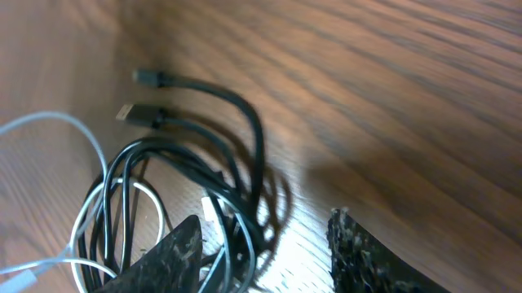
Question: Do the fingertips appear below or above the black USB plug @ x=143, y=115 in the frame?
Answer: below

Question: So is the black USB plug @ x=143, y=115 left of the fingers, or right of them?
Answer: left

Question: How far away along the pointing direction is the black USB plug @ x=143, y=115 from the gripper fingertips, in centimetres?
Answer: 10.4 cm

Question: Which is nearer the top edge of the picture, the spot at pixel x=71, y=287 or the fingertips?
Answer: the fingertips

